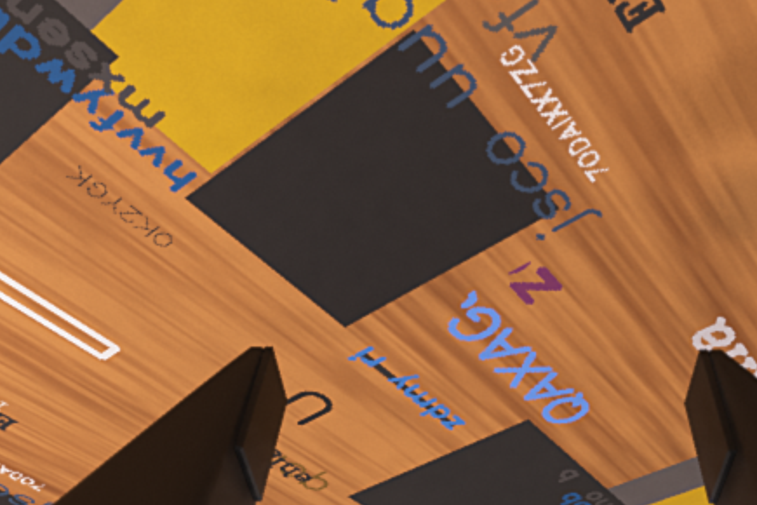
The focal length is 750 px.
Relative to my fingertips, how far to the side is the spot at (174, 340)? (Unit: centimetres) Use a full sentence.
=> With respect to the gripper tips, the lateral displacement of the spot at (174, 340) is 10.4 centimeters left.
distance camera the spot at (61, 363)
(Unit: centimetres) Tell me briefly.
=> The spot at (61, 363) is at a depth of 25.5 centimeters.
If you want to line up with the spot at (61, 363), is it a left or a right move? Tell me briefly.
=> The spot at (61, 363) is positioned to the gripper's left.
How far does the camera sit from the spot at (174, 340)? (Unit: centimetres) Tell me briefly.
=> The depth at the spot at (174, 340) is 24.7 centimeters.
